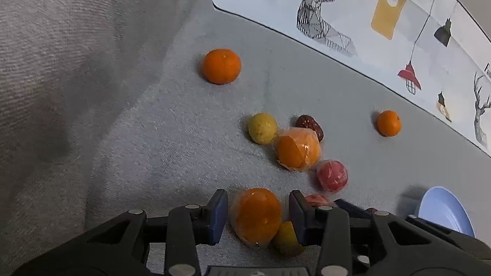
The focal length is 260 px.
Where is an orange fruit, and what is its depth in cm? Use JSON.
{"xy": [221, 64], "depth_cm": 24.0}
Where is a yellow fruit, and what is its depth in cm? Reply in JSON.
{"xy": [262, 125], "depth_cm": 22.5}
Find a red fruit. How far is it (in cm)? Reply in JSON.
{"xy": [332, 174], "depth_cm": 23.2}
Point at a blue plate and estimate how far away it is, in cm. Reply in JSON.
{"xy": [440, 207], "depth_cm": 30.7}
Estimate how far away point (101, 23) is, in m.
0.093
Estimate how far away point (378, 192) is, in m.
0.280
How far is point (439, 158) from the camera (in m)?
0.394
